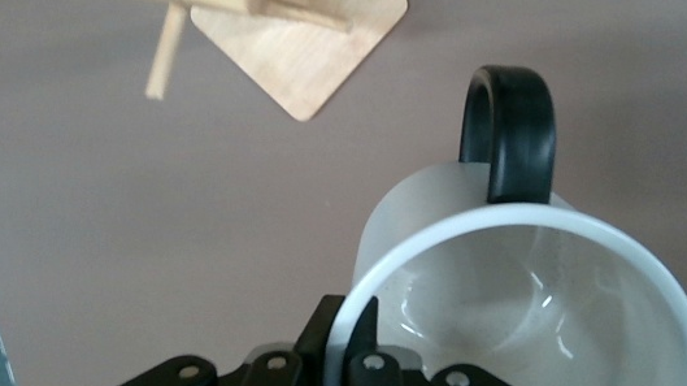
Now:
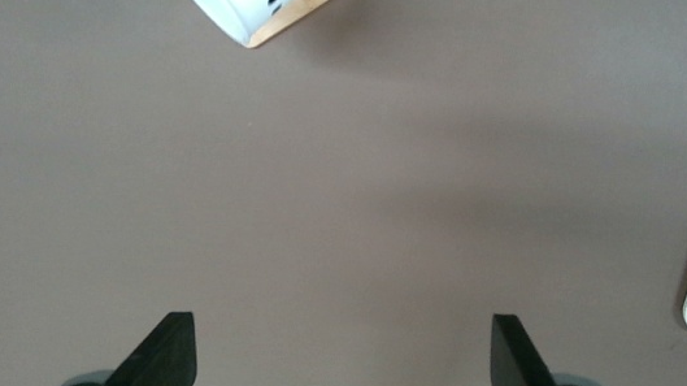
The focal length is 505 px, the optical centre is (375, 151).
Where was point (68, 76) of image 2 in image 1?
[131, 196]
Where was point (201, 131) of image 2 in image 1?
[279, 223]
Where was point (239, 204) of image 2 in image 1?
[340, 293]
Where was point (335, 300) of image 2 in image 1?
hidden
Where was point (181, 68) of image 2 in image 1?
[239, 160]
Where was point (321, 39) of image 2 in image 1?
[384, 87]
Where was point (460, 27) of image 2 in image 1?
[549, 27]
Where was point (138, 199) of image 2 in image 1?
[233, 308]
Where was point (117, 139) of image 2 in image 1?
[196, 250]
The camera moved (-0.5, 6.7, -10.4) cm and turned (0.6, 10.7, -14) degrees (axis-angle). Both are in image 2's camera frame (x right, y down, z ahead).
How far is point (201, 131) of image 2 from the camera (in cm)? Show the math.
Same point in image 1: (279, 223)
Lens distortion: small
Corrected for the turn = (279, 223) rotated by (-0.6, -10.7, 14) degrees = (161, 194)
Parallax in y = 194 − 131 = 63 px
Pixels from centre = 194 − 151 = 43 px
Depth = (focal length × move down − pixels from centre × move ahead) ÷ parallax = (505 × 6.7 − 43 × (-10.4)) ÷ 63 = (3383.5 − (-447.2)) ÷ 63 = 3830.7 ÷ 63 = 60.8 cm
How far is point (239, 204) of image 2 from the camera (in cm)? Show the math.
Same point in image 1: (340, 293)
Lens distortion: small
Corrected for the turn = (340, 293) rotated by (-0.6, -10.7, 14) degrees = (208, 279)
Parallax in y = 279 − 204 = 75 px
Pixels from centre = 279 − 151 = 128 px
Depth = (focal length × move down − pixels from centre × move ahead) ÷ parallax = (505 × 6.7 − 128 × (-10.4)) ÷ 75 = (3383.5 − (-1331.2)) ÷ 75 = 4714.7 ÷ 75 = 62.9 cm
